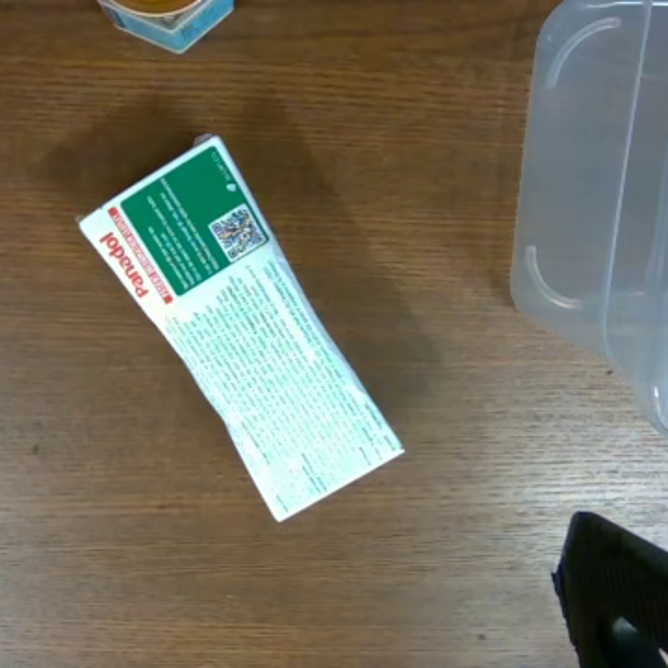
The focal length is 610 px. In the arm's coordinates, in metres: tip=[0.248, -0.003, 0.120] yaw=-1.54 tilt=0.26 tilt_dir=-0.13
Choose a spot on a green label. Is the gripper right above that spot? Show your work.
Green label: at (192, 216)
Going straight down, the gripper lands at: (258, 377)
Offset right in the image ≈ -0.020 m
Offset up in the image ≈ 0.052 m
Image right, in the arm's axes = (cos(yaw), sin(yaw)) = (cos(-1.54), sin(-1.54)) = (0.031, -1.000)
Image up, in the arm's axes = (-sin(yaw), cos(yaw)) = (1.000, 0.031)
Move = offset right · image right + offset up · image up = -0.020 · (0.031, -1.000) + 0.052 · (1.000, 0.031) = (0.051, 0.022) m
Target = tip + move = (0.248, -0.003) + (0.051, 0.022) = (0.299, 0.019) m
Length of the move = √(0.051² + 0.022²) = 0.056 m
Lined up (within 0.02 m)? 0.056 ≥ 0.02, so no
